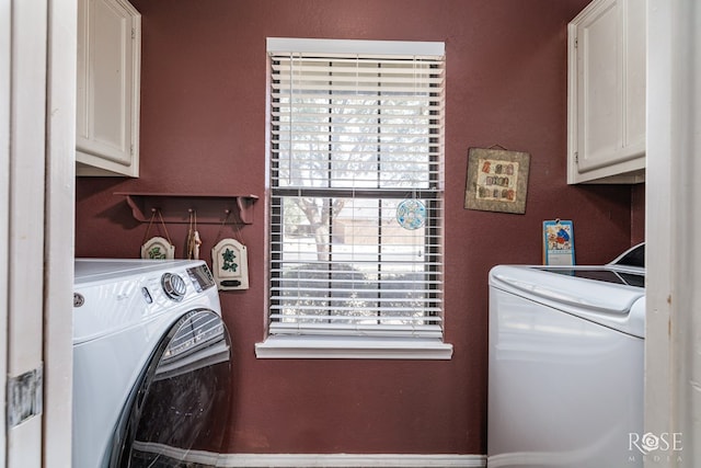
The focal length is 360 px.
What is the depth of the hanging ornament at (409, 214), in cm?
166.2
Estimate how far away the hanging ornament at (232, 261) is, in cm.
155.6
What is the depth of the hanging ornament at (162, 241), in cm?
155.0
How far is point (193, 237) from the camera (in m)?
1.543
